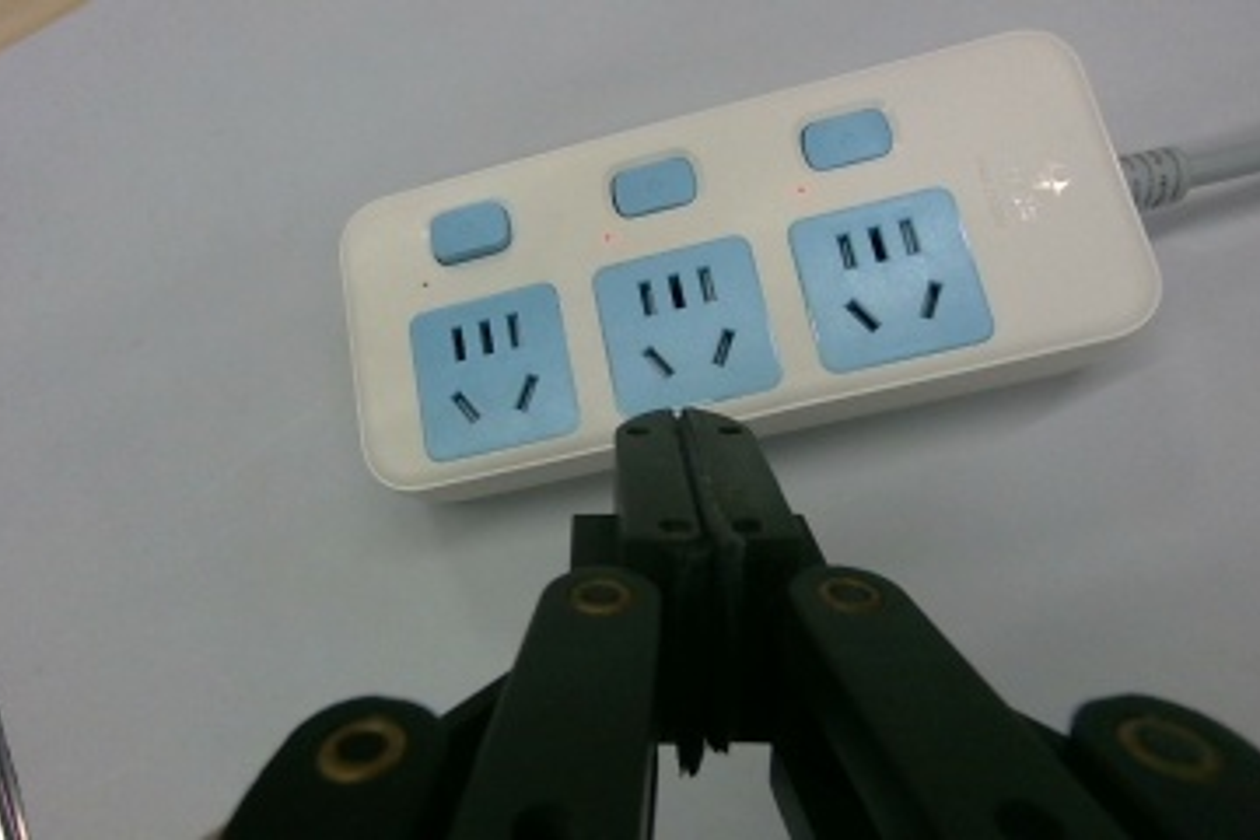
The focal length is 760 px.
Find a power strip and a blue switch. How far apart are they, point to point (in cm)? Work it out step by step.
Power strip: pixel (848, 246), depth ≈ 15.6 cm
Blue switch: pixel (848, 138), depth ≈ 16.0 cm
Difference across the image ≈ 2.4 cm
Depth difference = 16.0 - 15.6 = 0.4 cm
Distance = √(difference across the image² + depth difference²) = √(2.4² + 0.4²) = 2.4 cm
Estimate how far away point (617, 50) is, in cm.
20.8
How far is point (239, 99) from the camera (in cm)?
22.6
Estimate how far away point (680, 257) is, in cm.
16.0
